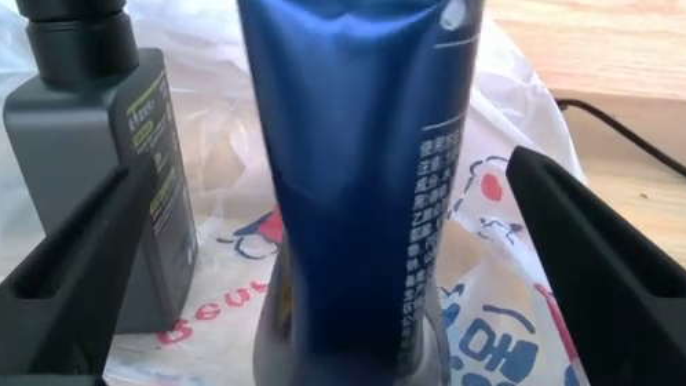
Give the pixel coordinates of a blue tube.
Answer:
(360, 155)

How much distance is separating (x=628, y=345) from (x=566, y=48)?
1.228 feet

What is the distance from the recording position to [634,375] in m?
0.08

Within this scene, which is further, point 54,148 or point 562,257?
point 54,148

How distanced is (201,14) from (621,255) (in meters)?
0.18

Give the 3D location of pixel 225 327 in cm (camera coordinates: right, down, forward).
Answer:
(-4.9, 5.5, 18.4)

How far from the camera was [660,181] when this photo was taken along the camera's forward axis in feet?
0.94

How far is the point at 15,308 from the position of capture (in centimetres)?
6.7

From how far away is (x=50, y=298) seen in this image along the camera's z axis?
2.75 inches

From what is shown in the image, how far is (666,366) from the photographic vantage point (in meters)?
0.07

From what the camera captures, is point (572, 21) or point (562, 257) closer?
point (562, 257)

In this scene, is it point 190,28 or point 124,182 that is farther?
point 190,28

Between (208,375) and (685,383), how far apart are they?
14.4cm

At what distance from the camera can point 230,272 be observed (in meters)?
0.21

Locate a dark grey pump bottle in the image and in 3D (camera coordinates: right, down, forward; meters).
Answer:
(68,141), at (-0.080, -0.015, 0.124)

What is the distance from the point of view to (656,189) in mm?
278

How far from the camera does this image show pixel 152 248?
0.15 meters

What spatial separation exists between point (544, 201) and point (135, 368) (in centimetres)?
15.2

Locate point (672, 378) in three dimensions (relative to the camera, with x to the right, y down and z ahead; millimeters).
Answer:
(49, 27, 72)
